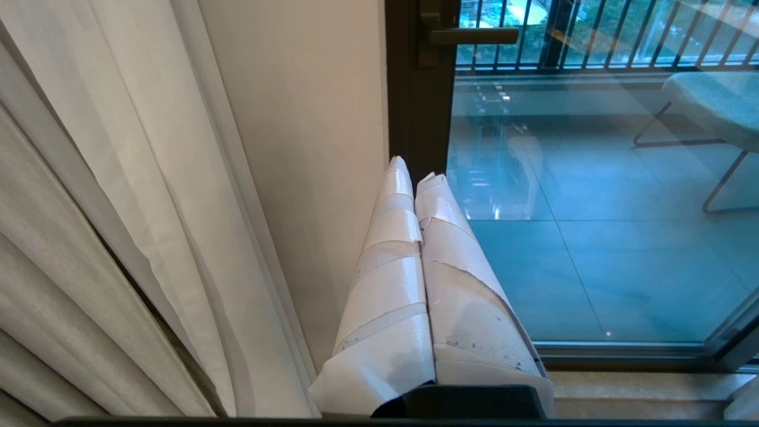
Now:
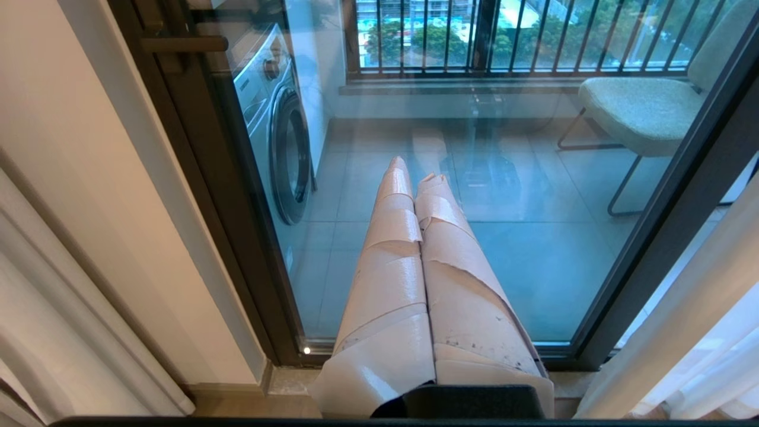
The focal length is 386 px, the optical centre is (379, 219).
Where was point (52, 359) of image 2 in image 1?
[147, 399]
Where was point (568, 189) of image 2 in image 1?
[653, 187]
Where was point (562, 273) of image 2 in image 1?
[634, 269]
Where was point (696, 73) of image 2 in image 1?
out of view
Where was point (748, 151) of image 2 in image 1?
out of view
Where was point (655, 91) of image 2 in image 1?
[756, 84]
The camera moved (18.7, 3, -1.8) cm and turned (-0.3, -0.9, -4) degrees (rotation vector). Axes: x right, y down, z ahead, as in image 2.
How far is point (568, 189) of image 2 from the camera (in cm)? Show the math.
Same point in image 1: (653, 187)
Lens distortion: small
Corrected for the turn = (653, 187) rotated by (0.3, 0.9, 4) degrees = (664, 204)
Parallax in x = 664 − 568 = 96 px
Pixels from centre = 664 − 379 = 285 px
Depth = (focal length × move right − pixels from centre × move ahead) / parallax = (386 × 18.7 − 285 × (-1.8)) / 96 = (7218.2 − (-513)) / 96 = 7731.2 / 96 = 80.5 cm
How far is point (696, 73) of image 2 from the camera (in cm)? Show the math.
Same point in image 1: out of view, so can't triangulate
Estimated depth ≈ 61.2 cm
